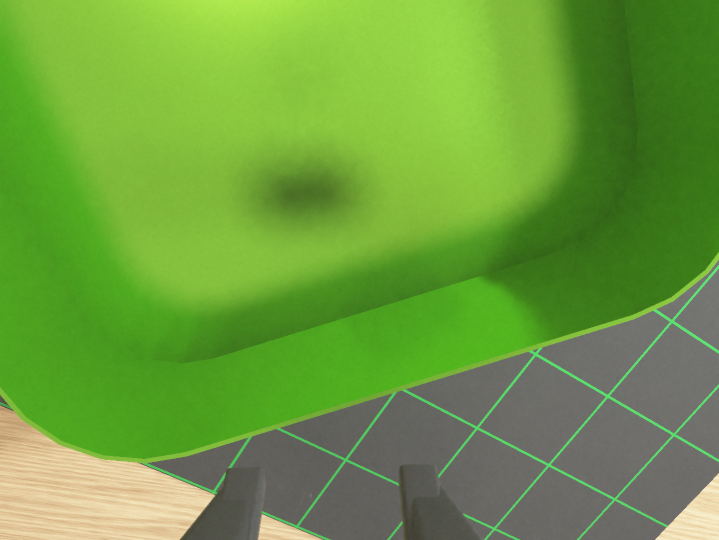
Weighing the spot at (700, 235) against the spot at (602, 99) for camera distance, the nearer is the spot at (700, 235).
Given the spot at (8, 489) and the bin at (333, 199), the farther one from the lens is the spot at (8, 489).
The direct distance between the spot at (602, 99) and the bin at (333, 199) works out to 5.5 inches.
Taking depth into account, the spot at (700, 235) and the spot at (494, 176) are 3.7 inches apart.
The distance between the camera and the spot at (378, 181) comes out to 10.9 inches.
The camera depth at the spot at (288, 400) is 9.5 inches.
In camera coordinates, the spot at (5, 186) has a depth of 10.0 inches.
